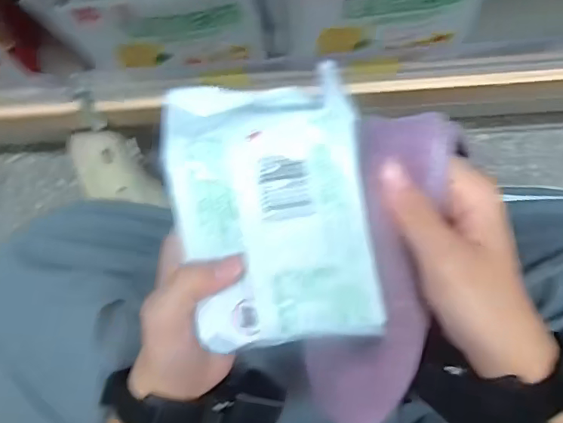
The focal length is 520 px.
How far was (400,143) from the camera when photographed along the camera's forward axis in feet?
0.839

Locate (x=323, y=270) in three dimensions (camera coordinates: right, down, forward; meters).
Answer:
(0.020, 0.028, 0.254)

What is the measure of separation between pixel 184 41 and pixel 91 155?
16.5 cm

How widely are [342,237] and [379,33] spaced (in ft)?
0.554

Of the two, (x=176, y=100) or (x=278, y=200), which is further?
(x=176, y=100)

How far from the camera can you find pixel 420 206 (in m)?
0.255

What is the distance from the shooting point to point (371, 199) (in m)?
0.260

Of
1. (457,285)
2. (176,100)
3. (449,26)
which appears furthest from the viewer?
(449,26)

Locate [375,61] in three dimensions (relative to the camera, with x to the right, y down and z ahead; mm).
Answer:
(66, -105, 367)

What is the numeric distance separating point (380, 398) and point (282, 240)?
108 mm

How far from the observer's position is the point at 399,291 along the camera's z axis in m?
0.264

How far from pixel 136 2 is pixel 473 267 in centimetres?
25.0

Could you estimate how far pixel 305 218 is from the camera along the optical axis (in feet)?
0.824

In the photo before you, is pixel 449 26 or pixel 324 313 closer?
pixel 324 313

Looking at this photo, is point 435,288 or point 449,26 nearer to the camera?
point 435,288

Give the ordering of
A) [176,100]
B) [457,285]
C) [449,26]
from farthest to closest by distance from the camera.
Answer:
1. [449,26]
2. [176,100]
3. [457,285]

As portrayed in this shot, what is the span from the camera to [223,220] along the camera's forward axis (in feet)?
0.853

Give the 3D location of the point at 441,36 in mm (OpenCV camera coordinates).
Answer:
(112, -122, 363)

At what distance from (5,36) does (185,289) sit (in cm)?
25.8

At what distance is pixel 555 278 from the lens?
0.328m

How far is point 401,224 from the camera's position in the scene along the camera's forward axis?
25.5 centimetres

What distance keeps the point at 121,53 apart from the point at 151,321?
198 millimetres

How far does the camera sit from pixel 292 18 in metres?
0.350
